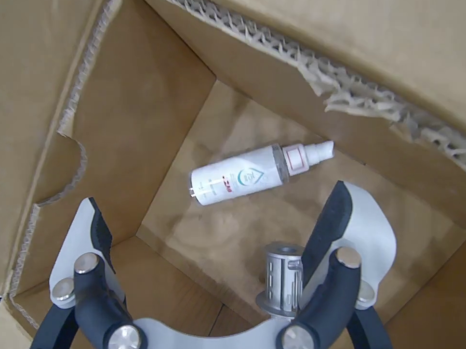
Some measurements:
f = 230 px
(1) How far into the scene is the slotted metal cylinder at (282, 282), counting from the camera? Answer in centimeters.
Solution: Approximately 20.7 cm
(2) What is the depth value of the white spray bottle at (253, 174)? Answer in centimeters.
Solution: Approximately 21.1 cm
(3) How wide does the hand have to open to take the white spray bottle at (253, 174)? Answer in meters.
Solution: Approximately 0.038 m
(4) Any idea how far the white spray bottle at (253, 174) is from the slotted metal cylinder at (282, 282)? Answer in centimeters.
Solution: Approximately 9.9 cm
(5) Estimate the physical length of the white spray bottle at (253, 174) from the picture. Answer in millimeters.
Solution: Approximately 140 mm
